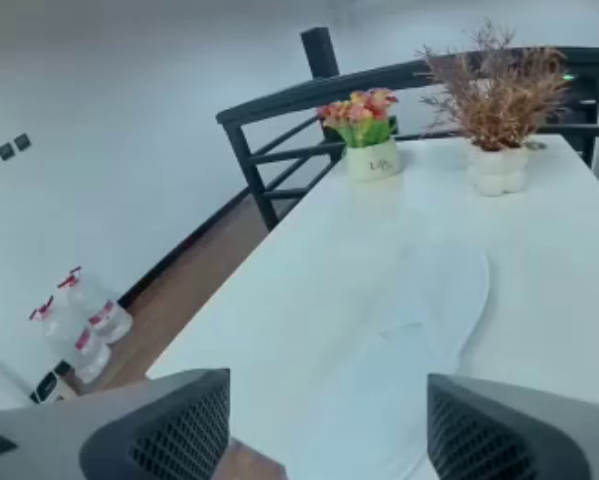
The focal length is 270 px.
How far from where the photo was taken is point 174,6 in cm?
218.3

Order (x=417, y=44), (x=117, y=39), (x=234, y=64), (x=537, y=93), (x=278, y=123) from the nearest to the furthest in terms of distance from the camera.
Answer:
(x=537, y=93)
(x=117, y=39)
(x=234, y=64)
(x=278, y=123)
(x=417, y=44)

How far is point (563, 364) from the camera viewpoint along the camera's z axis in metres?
0.176

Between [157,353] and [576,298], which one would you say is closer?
[576,298]

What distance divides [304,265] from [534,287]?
1.066ft

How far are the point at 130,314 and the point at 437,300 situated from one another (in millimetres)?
2324

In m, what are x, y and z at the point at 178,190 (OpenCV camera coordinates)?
(-1.160, -0.466, 2.547)

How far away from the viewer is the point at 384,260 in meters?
0.387

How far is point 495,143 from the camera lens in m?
0.363

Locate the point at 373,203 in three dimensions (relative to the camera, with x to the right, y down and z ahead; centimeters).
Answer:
(14.6, -7.3, 53.2)

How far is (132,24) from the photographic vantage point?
190.0 cm

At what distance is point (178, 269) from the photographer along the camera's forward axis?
235.0cm

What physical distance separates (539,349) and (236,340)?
1.153 feet

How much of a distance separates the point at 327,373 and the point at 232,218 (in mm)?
2773

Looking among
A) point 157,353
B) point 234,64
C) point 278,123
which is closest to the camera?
point 157,353

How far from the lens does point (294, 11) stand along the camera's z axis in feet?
12.482

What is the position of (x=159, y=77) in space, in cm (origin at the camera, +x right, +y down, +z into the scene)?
(-131.5, -148.3, 224.4)

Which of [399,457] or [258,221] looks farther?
[258,221]

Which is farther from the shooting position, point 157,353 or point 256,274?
point 157,353

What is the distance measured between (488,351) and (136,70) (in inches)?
114.23

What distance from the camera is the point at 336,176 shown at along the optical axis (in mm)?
710

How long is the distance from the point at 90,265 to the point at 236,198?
1.684 metres

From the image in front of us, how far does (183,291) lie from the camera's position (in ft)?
6.650
